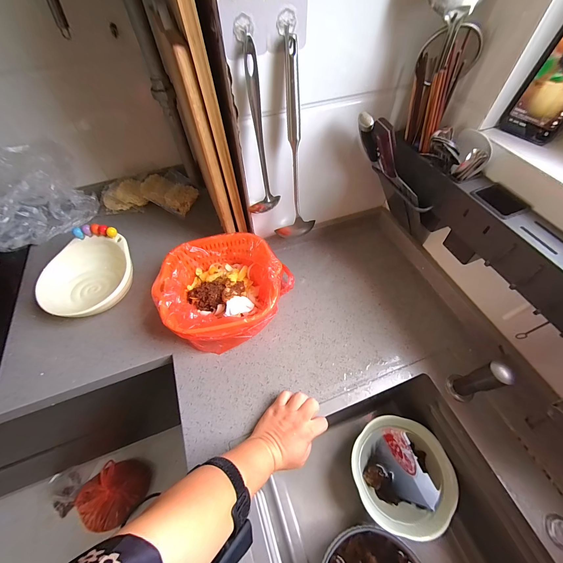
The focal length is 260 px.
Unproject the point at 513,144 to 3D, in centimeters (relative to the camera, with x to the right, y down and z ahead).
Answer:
(35.7, -21.0, 39.9)

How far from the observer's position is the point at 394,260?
663 millimetres

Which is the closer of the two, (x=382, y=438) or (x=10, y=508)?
(x=382, y=438)

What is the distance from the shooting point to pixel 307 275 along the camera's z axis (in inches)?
24.68

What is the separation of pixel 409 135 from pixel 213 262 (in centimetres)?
48.1

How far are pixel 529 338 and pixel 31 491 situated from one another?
1.961 m

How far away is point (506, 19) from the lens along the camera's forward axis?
375mm

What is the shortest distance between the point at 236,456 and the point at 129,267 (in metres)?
0.457

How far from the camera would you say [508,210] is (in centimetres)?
37.6

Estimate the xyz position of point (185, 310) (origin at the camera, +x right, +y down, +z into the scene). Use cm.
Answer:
(-18.4, 5.5, 49.7)

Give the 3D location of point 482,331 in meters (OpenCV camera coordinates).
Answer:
(0.399, 0.100, 0.517)

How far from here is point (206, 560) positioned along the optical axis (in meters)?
0.250

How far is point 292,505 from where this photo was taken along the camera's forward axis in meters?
0.546

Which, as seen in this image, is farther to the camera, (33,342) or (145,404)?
(145,404)

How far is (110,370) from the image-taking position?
0.519 m

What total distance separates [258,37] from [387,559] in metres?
0.847

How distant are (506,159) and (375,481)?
615mm

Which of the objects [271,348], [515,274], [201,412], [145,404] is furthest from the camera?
[145,404]

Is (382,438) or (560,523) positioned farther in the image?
(382,438)

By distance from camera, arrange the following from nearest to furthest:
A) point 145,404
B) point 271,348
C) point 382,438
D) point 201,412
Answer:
point 201,412 < point 271,348 < point 382,438 < point 145,404

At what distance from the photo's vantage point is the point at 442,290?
0.582m

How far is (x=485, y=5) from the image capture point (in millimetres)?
346

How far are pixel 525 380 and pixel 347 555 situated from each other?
43.8 cm
